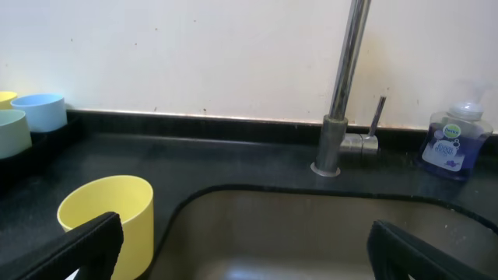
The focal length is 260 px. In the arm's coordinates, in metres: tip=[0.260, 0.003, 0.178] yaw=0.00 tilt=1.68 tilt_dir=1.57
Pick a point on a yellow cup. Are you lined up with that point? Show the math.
Yellow cup: at (138, 237)
Spot straight below the gripper: below the image
Error right in the image ≈ -0.098 m
Error up in the image ≈ 0.074 m
Image right, in the arm's axes = (cos(yaw), sin(yaw)) = (cos(0.00), sin(0.00)) = (1.000, 0.000)
Image up, in the arm's axes = (-sin(yaw), cos(yaw)) = (0.000, 1.000)
Move = error right × image right + error up × image up = -0.098 × (1.000, 0.000) + 0.074 × (0.000, 1.000) = (-0.098, 0.074) m
Goal = tip + move = (0.260, 0.003) + (-0.098, 0.074) = (0.162, 0.077) m
Length of the move = √((-0.098)² + 0.074²) = 0.123 m
Lined up (within 0.02 m)? 0.123 ≥ 0.02, so no
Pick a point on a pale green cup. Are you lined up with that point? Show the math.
Pale green cup: at (12, 133)
Spot straight below the gripper: below the image
Error right in the image ≈ -0.350 m
Error up in the image ≈ 0.227 m
Image right, in the arm's axes = (cos(yaw), sin(yaw)) = (cos(0.00), sin(0.00)) = (1.000, 0.000)
Image up, in the arm's axes = (-sin(yaw), cos(yaw)) = (0.000, 1.000)
Move = error right × image right + error up × image up = -0.350 × (1.000, 0.000) + 0.227 × (0.000, 1.000) = (-0.350, 0.227) m
Goal = tip + move = (0.260, 0.003) + (-0.350, 0.227) = (-0.090, 0.230) m
Length of the move = √((-0.350)² + 0.227²) = 0.417 m
Lined up (within 0.02 m)? 0.417 ≥ 0.02, so no
